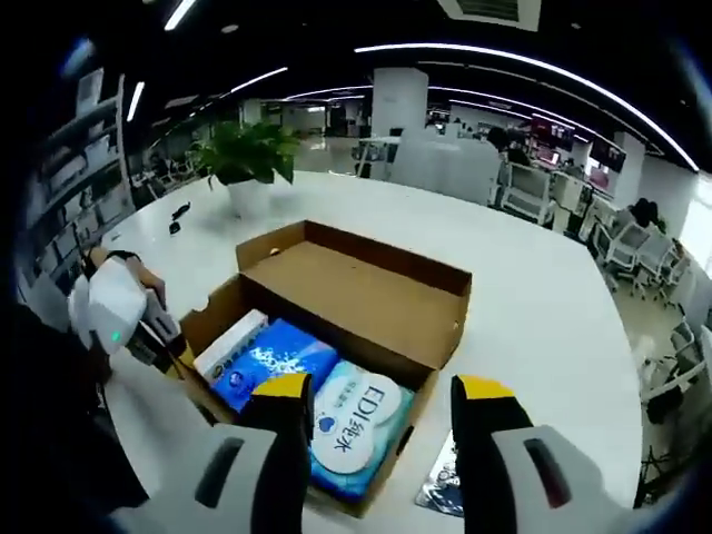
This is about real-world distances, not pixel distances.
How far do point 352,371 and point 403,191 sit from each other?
808 millimetres

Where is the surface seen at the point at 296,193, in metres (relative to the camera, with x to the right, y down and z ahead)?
(-0.306, -0.317, 0.876)

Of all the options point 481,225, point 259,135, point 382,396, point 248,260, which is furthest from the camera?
point 481,225

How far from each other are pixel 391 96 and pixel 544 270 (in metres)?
5.235

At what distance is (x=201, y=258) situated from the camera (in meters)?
0.485

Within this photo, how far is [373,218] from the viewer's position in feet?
2.200

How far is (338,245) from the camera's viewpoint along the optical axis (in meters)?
0.396

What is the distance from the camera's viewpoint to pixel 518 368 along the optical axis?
0.281 meters

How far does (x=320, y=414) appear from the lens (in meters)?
0.187

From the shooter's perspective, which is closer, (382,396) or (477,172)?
(382,396)

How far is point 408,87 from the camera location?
3843 millimetres

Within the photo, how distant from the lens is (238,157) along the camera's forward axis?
0.533 metres

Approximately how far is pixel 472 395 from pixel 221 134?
2.485ft

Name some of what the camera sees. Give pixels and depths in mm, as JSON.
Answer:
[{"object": "open shoe box", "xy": [367, 295], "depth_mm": 299}]

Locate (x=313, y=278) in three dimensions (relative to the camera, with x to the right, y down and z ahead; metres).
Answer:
(-0.081, 0.010, 0.316)

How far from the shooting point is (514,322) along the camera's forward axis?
35.8 centimetres

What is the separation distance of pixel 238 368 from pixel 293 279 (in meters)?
0.140

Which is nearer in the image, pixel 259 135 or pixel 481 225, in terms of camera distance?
pixel 259 135
